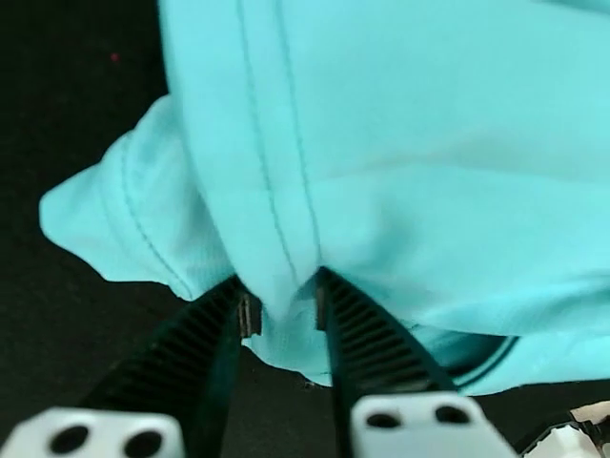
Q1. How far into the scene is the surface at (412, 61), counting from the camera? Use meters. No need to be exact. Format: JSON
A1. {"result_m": 0.10}

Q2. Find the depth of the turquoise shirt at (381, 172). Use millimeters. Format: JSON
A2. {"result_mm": 114}

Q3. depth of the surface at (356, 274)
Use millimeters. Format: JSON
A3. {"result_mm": 131}

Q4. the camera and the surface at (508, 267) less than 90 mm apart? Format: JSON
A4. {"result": false}

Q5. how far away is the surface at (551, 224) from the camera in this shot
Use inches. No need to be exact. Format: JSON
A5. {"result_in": 5}

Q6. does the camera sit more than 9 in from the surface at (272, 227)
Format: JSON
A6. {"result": false}

